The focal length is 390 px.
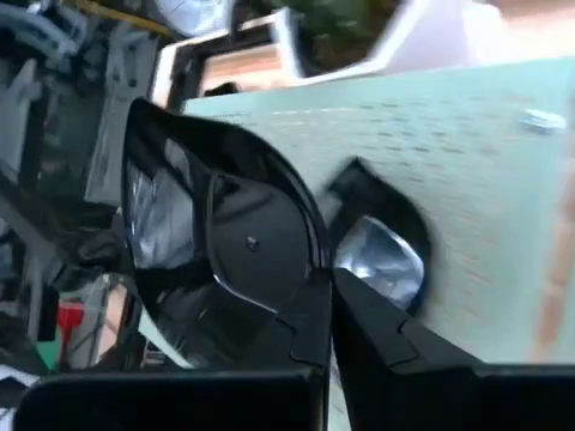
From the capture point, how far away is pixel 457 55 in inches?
10.40

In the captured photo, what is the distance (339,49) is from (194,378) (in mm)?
279

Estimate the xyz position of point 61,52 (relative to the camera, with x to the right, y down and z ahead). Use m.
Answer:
(-1.542, -1.118, 2.664)

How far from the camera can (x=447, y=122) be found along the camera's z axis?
7.36 inches

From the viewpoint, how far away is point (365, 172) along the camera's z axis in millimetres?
187

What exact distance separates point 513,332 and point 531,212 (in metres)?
0.05

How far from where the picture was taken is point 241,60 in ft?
1.89

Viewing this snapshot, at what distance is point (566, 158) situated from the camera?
15.0 centimetres

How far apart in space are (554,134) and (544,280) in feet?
0.20

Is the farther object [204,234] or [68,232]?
[68,232]

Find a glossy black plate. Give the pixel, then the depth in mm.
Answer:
[212, 232], 139 mm

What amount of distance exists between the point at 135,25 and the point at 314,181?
2.92 m

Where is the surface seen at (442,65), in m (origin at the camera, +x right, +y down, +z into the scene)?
(0.106, -0.102, 0.261)

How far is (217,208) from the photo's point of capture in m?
0.14

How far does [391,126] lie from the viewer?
0.689 ft

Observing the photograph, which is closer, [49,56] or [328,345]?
[328,345]

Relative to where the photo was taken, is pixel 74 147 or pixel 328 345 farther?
pixel 74 147

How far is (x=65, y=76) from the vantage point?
276.7 cm
